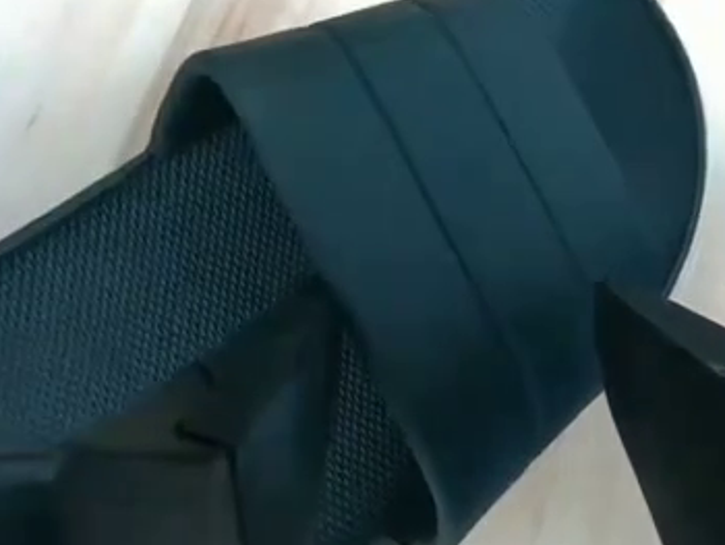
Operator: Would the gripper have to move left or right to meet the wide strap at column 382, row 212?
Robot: Should be left.
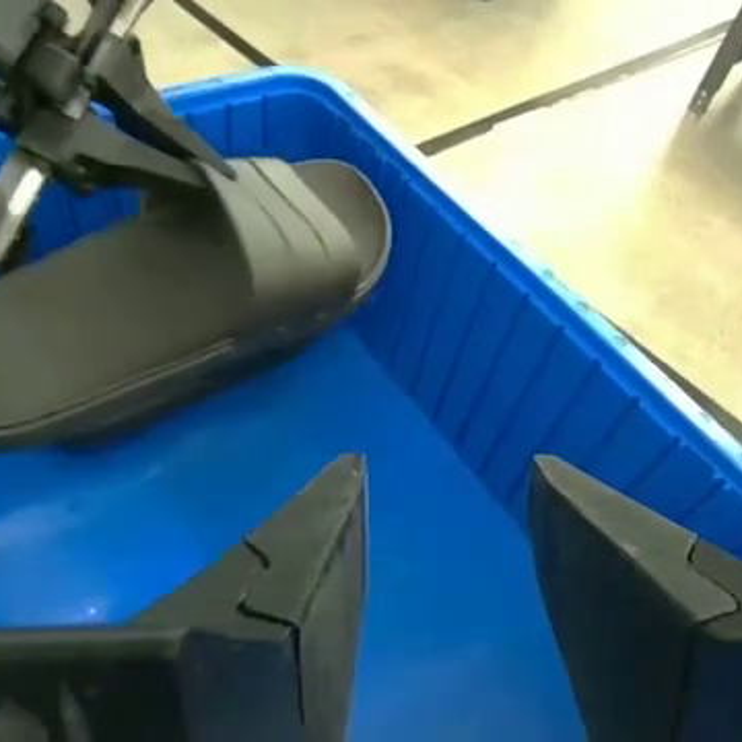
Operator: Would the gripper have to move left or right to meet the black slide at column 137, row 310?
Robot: Should be left.
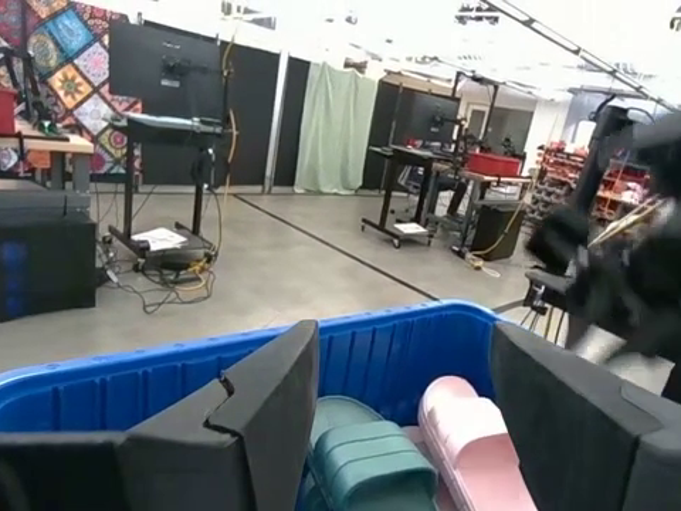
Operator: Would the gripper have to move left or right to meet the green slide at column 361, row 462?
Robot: Should be left.
